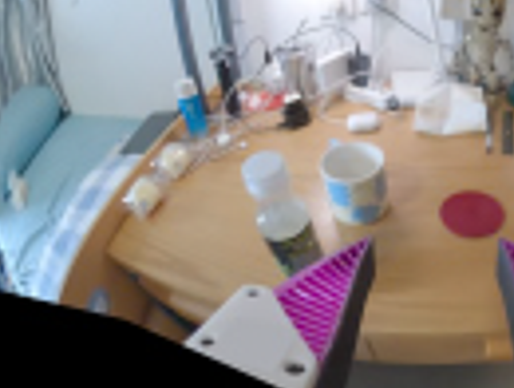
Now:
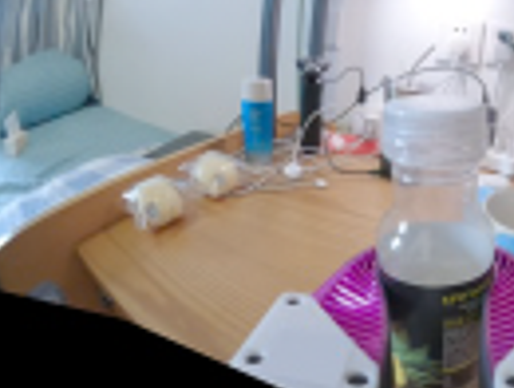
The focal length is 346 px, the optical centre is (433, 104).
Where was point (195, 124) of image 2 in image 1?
[151, 106]
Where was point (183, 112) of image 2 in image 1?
[139, 99]
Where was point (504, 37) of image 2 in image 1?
out of view
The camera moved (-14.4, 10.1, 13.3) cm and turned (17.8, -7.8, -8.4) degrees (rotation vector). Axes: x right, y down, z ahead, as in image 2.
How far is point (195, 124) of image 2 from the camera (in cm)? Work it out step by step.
Match in image 1: (151, 106)
Lens distortion: too large to triangulate
Depth by eye ≈ 82.3 cm
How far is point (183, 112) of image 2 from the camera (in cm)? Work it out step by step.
Match in image 1: (139, 99)
Lens distortion: too large to triangulate
Depth by eye ≈ 82.8 cm
